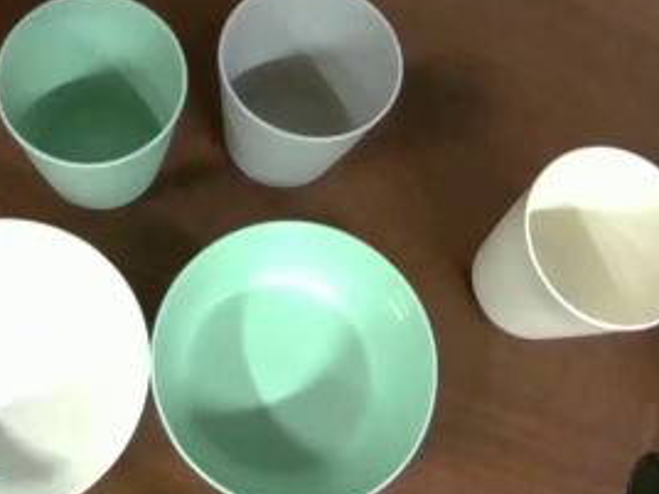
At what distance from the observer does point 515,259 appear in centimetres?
34.4

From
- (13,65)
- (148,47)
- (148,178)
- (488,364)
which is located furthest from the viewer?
(488,364)

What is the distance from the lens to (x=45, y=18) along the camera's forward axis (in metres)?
0.316

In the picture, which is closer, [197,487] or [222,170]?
[197,487]

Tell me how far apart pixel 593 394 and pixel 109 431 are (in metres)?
0.234

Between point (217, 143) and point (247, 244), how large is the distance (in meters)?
0.077

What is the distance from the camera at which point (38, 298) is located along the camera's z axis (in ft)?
1.128

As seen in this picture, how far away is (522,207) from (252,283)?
0.128 meters

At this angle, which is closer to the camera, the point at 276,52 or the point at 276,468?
the point at 276,468

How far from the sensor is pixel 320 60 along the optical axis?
0.389 metres

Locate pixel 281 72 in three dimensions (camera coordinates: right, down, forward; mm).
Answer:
(-25, -87, 397)

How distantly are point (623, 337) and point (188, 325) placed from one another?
0.720 feet

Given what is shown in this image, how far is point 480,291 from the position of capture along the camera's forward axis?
0.397 meters

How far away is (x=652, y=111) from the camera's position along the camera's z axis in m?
0.465

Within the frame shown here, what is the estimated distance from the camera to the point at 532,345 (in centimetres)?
40.7

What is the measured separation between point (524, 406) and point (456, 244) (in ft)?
0.280

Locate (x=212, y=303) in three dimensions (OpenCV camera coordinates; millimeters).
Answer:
(-55, 26, 372)

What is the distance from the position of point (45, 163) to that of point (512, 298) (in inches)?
8.24

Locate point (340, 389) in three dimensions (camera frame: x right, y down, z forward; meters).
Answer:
(0.004, 0.066, 0.377)

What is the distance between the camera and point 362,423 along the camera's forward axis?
0.373 m

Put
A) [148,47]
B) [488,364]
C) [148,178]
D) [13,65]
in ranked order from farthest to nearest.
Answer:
[488,364]
[148,178]
[148,47]
[13,65]

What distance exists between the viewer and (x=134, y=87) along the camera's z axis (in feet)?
1.223
